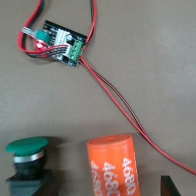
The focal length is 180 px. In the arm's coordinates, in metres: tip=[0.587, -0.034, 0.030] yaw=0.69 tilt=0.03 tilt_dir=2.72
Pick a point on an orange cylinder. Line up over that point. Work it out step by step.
Orange cylinder: pixel (115, 178)
Spot straight below the gripper: (109, 180)
Offset right in the picture ≈ 0.006 m
Offset up in the picture ≈ 0.004 m
Picture right, in the arm's axes = (cos(yaw), sin(yaw)) = (cos(0.69), sin(0.69)) = (0.771, 0.637)
Picture up, in the arm's axes = (-sin(yaw), cos(yaw)) = (-0.637, 0.771)
Move = offset right × picture right + offset up × picture up = 0.006 × (0.771, 0.637) + 0.004 × (-0.637, 0.771) = (0.002, 0.007) m
Goal = tip + move = (0.587, -0.034) + (0.002, 0.007) = (0.589, -0.027) m
Distance to move = √(0.002² + 0.007²) = 0.007 m
Lined up to begin with (within 0.02 m)? 0.007 < 0.02, so yes
